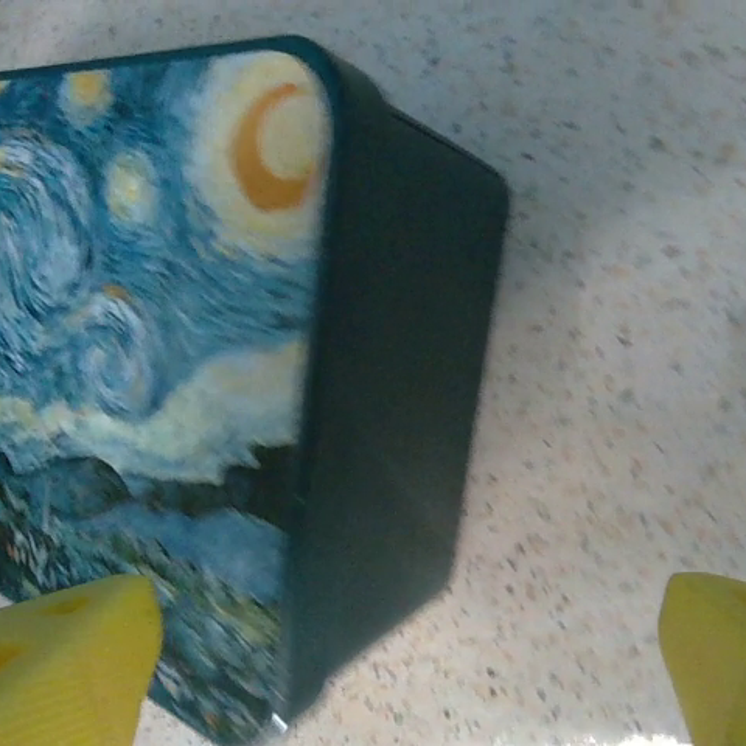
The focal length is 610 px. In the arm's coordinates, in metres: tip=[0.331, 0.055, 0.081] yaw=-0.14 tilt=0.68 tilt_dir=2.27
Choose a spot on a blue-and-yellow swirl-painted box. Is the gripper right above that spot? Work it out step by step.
Blue-and-yellow swirl-painted box: pixel (201, 272)
Going straight down, the gripper lands at: (554, 508)
Offset right in the image ~ -0.040 m
Offset up in the image ~ 0.054 m
Image right, in the arm's axes = (cos(yaw), sin(yaw)) = (cos(-0.14), sin(-0.14)) = (0.990, -0.140)
Image up, in the arm's axes = (-sin(yaw), cos(yaw)) = (0.140, 0.990)
Move = offset right * image right + offset up * image up = -0.040 * (0.990, -0.140) + 0.054 * (0.140, 0.990) = (-0.032, 0.059) m
New position = tip + move = (0.331, 0.055) + (-0.032, 0.059) = (0.299, 0.114) m
Length of the move = sqrt((-0.032)**2 + 0.059**2) = 0.067 m
Lined up (within 0.02 m)? 0.067 >= 0.02, so no
